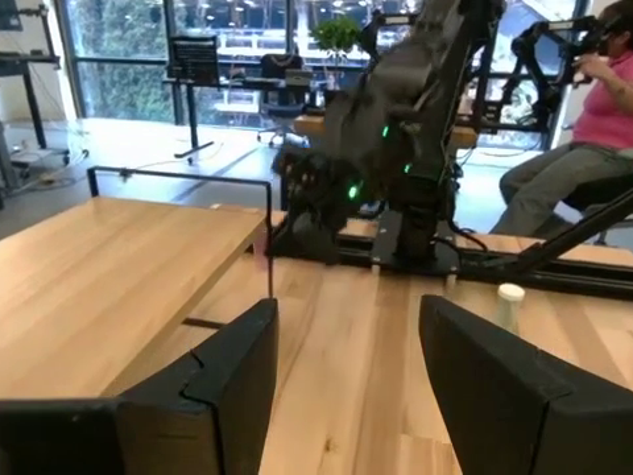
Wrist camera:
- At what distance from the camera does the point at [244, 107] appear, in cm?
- ~427.4 cm.
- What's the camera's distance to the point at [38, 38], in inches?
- ~142.0 in.
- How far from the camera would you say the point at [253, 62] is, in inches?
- ~156.0 in.
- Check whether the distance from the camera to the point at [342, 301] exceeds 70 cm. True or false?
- False.
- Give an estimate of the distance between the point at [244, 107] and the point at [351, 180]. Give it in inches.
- ~162.2 in.
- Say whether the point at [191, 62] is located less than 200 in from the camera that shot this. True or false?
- True.
